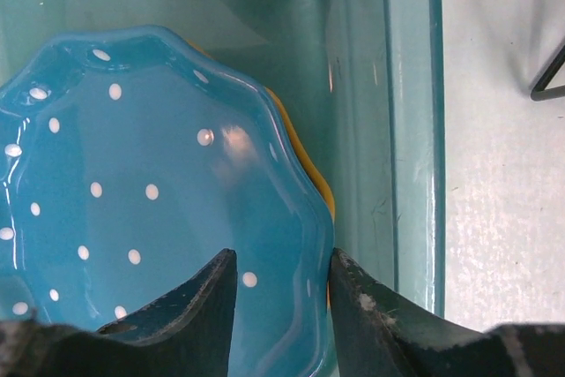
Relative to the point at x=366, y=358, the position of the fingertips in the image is higher.
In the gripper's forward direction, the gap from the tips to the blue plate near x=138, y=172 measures 4.3 cm.
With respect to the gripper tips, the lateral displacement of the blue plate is 6.6 cm left.
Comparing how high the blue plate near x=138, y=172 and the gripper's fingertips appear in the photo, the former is higher.
